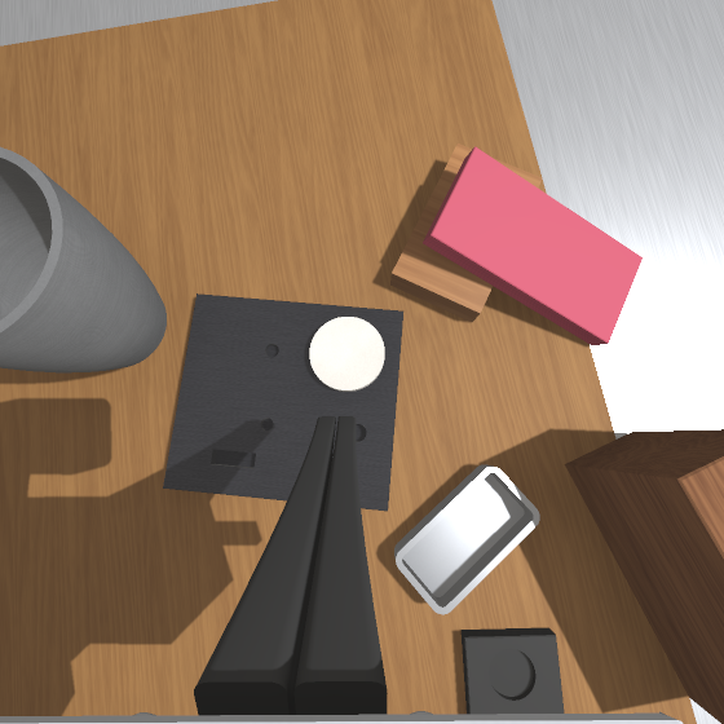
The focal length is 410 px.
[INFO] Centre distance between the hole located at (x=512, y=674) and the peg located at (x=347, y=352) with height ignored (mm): 188
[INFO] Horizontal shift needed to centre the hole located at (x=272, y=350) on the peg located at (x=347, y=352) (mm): 45
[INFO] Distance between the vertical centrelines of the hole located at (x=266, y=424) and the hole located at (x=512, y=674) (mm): 183
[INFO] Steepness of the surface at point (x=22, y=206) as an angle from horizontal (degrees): 86
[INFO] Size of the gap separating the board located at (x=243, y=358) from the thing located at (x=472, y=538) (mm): 17
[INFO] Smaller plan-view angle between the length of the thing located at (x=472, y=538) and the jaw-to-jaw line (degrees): 41
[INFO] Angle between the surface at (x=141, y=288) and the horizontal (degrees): 82
